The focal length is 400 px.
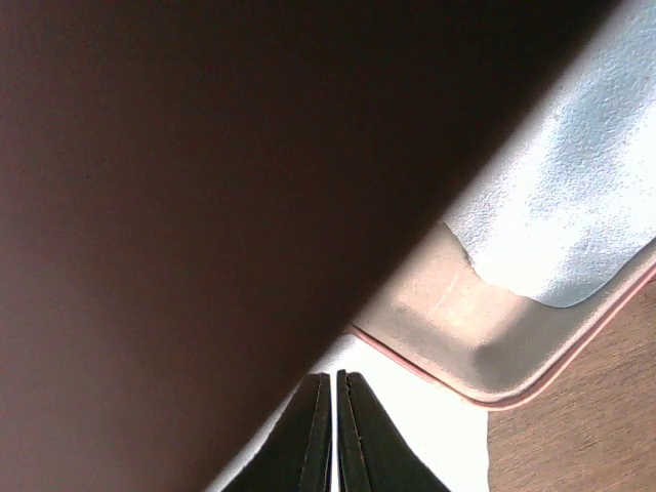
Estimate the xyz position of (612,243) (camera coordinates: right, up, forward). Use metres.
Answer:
(0.069, 0.002, 0.098)

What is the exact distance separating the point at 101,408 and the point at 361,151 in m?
0.087

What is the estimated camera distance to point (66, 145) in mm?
74

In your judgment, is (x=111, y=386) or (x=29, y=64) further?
(x=111, y=386)

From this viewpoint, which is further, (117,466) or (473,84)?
(117,466)

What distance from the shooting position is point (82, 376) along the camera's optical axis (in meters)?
0.094

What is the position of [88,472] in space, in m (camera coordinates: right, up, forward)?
(-0.065, -0.060, 0.107)

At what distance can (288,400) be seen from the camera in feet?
0.350

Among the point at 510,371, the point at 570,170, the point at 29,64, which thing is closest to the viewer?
the point at 29,64

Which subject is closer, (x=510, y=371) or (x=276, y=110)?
(x=276, y=110)

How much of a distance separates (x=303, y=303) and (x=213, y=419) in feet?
0.140

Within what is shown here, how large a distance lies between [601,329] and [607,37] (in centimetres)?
8.7

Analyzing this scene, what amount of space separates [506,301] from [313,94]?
2.74 inches

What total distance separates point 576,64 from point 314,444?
0.087 meters

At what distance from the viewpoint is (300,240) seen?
87mm

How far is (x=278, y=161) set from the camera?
80 millimetres

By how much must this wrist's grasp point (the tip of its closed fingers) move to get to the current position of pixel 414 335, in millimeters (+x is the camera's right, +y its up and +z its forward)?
(20, 13, 5)

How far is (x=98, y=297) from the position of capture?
0.089 meters

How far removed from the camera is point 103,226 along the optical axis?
8.2cm

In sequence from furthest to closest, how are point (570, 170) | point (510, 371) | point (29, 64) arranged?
1. point (510, 371)
2. point (570, 170)
3. point (29, 64)

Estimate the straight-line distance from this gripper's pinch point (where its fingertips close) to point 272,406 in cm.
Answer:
2.2

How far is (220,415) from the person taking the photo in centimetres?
10.6

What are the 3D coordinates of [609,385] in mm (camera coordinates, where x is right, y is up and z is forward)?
(95, -47, 137)

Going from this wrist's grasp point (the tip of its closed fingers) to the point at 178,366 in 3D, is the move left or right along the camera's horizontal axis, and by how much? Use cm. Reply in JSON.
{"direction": "left", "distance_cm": 3.8}

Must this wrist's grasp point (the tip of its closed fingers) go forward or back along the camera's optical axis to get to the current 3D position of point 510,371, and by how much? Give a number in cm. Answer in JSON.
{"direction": "forward", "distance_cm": 1.7}

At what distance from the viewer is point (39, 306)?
0.286ft

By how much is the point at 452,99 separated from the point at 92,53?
67 millimetres
